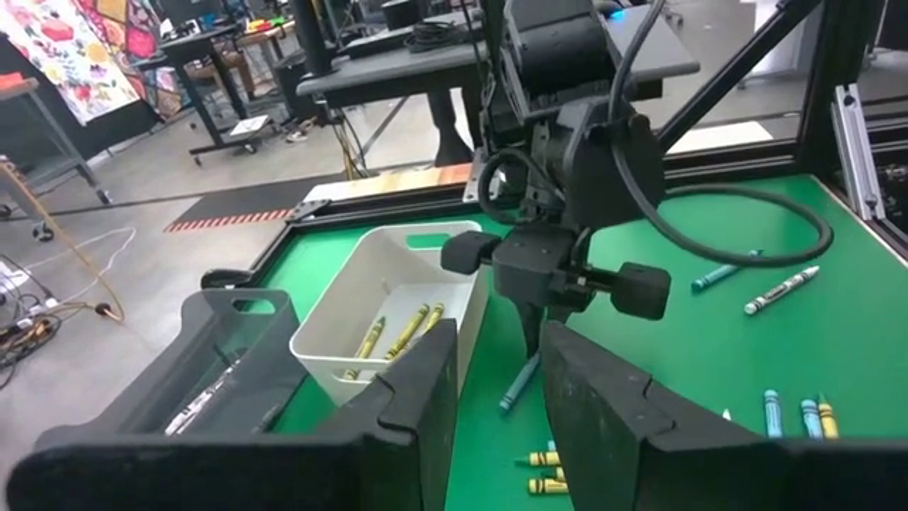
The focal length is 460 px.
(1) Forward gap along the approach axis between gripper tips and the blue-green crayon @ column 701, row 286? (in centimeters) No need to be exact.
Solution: 31
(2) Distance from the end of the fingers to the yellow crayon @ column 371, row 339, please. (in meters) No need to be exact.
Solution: 0.38
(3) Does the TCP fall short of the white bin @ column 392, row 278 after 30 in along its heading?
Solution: no
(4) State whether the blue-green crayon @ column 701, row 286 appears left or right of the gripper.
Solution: right
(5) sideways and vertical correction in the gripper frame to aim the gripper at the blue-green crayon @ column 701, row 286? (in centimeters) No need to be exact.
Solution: 22 right, 12 down
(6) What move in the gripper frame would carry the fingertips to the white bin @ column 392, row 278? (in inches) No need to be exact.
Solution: 3 left, 6 down, 16 forward
